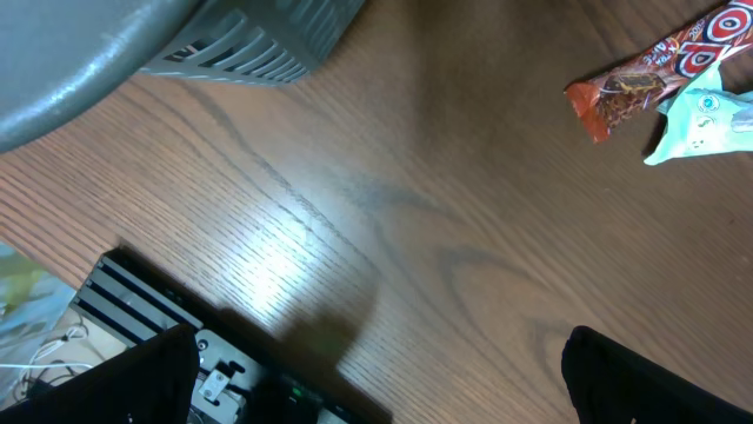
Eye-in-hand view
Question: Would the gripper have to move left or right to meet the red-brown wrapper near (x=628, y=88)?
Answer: I'm going with right.

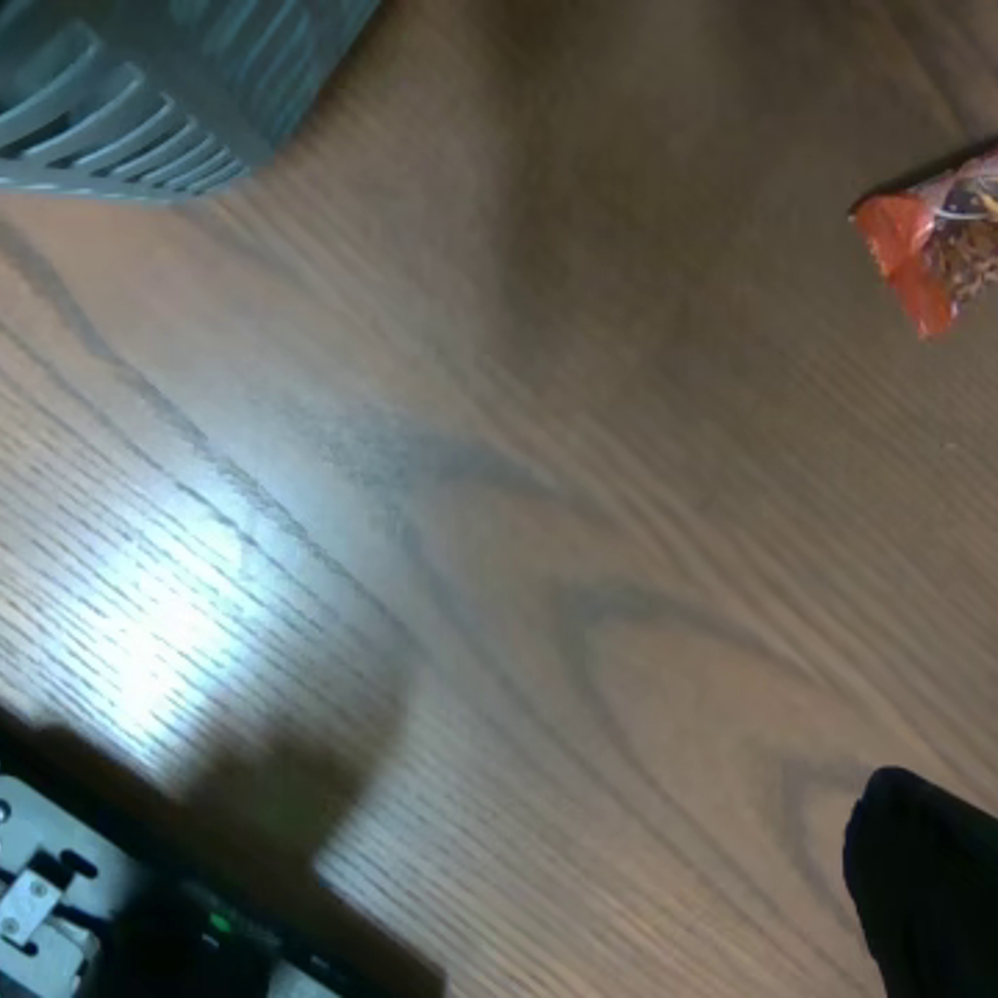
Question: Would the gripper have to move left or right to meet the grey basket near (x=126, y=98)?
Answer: I'm going with left.

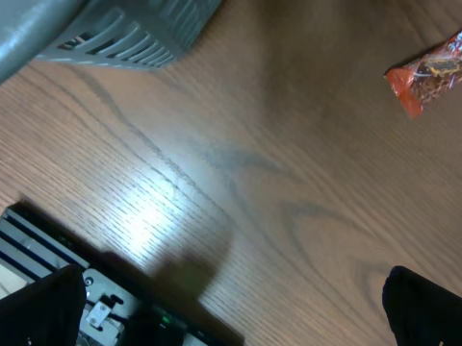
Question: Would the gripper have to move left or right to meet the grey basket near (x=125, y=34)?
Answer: I'm going with left.

